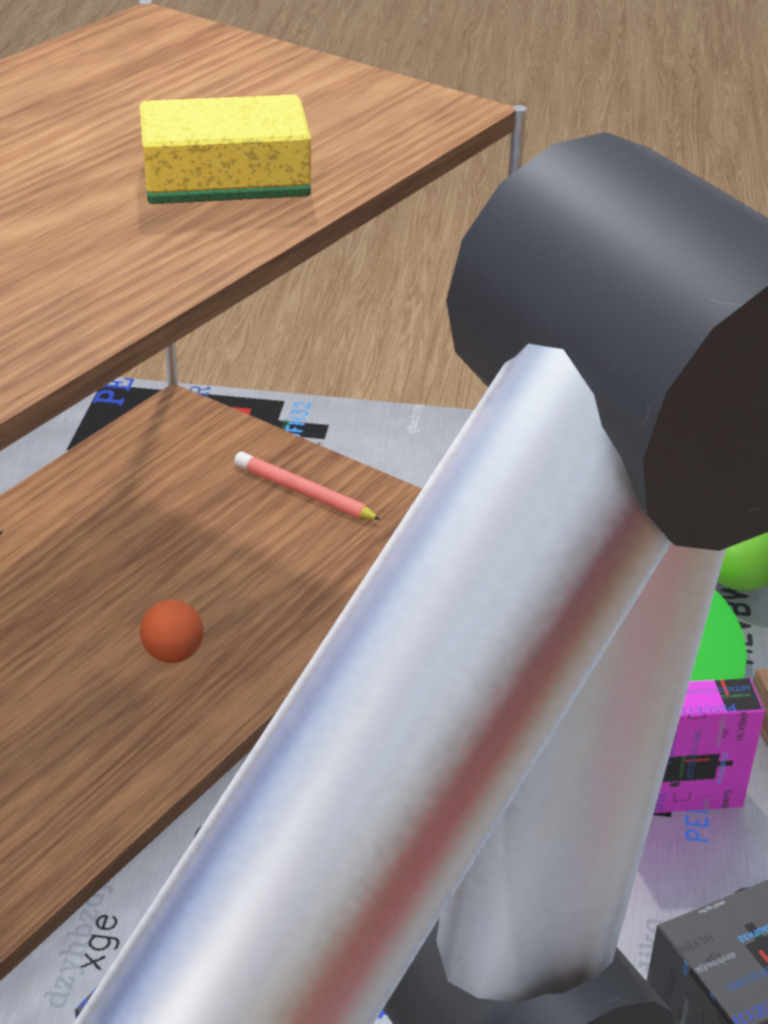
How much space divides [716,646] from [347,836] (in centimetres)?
66.6

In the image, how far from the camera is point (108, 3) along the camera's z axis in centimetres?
373.9

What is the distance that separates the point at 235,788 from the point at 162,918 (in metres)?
0.04

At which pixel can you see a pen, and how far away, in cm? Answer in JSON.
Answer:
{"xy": [304, 486], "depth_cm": 114.9}

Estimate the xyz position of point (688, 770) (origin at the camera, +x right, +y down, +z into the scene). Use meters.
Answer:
(0.174, 0.148, 0.914)

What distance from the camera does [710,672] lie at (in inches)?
39.97

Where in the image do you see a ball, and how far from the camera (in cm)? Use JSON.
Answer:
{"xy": [171, 631], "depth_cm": 98.6}

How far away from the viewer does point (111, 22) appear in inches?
41.62

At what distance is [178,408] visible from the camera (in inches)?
49.01

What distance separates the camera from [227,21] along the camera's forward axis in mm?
3659

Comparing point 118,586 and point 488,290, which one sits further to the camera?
point 118,586

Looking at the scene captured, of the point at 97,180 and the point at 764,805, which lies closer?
the point at 97,180

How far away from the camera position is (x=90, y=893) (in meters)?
0.88

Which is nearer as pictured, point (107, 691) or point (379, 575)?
point (379, 575)

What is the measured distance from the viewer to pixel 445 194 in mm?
2962

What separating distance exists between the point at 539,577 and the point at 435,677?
3.8 centimetres

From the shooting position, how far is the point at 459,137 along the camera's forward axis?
0.92 m

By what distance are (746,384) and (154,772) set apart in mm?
593

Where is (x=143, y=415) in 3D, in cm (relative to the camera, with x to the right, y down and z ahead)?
(-18.6, -7.5, 123.6)
